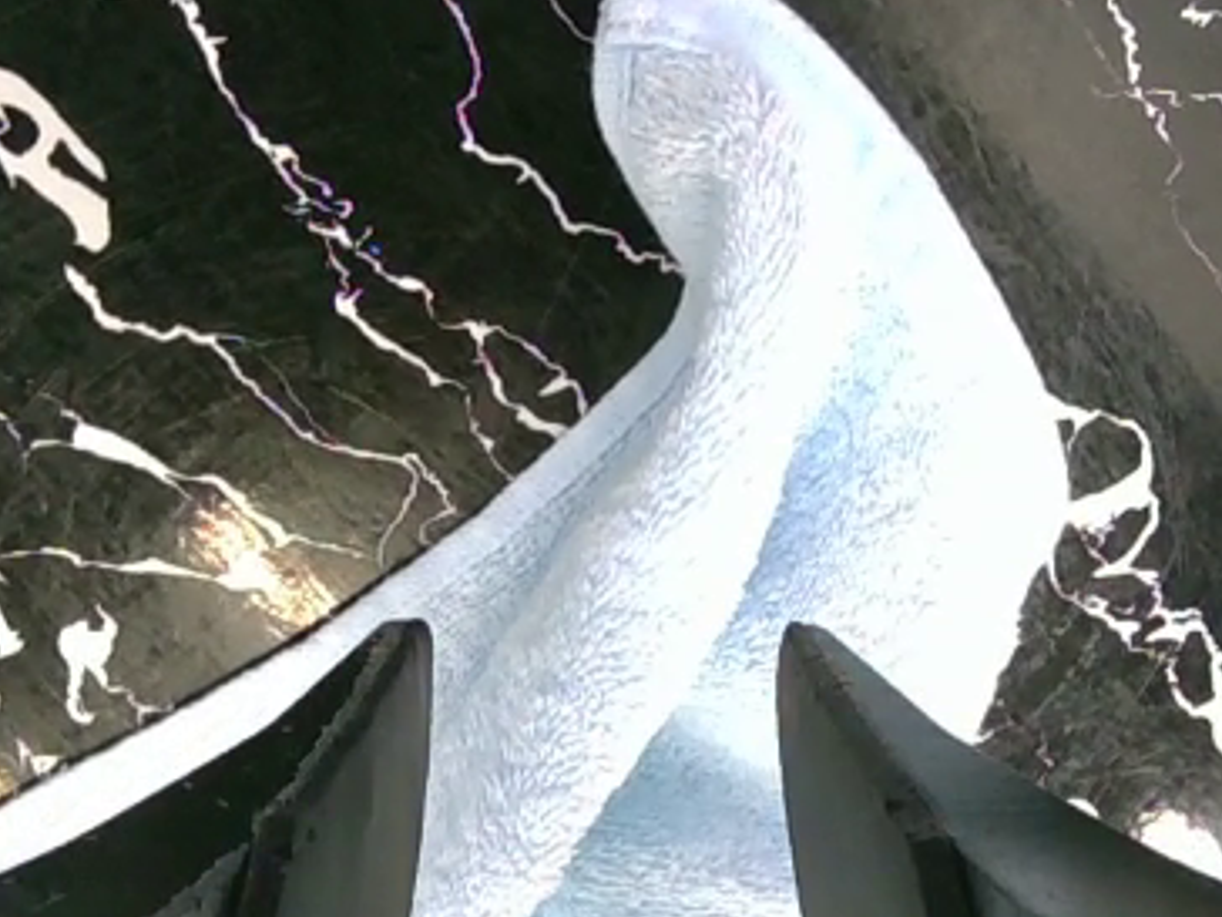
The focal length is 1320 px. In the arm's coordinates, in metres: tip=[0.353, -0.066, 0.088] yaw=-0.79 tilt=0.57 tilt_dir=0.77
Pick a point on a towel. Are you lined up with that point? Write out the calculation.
Towel: at (830, 445)
Where the gripper would land: (605, 507)
Gap right in the picture ≈ 0.036 m
Gap up in the picture ≈ 0.007 m
Picture right, in the arm's axes = (cos(yaw), sin(yaw)) = (cos(-0.79), sin(-0.79)) = (0.704, -0.710)
Picture up, in the arm's axes = (-sin(yaw), cos(yaw)) = (0.710, 0.704)
Move = gap right * picture right + gap up * picture up = 0.036 * (0.704, -0.710) + 0.007 * (0.710, 0.704) = (0.030, -0.021) m
Goal = tip + move = (0.353, -0.066) + (0.030, -0.021) = (0.383, -0.087) m
Length of the move = sqrt(0.030^2 + (-0.021)^2) = 0.037 m
Lined up (within 0.02 m)? 0.037 >= 0.02, so no
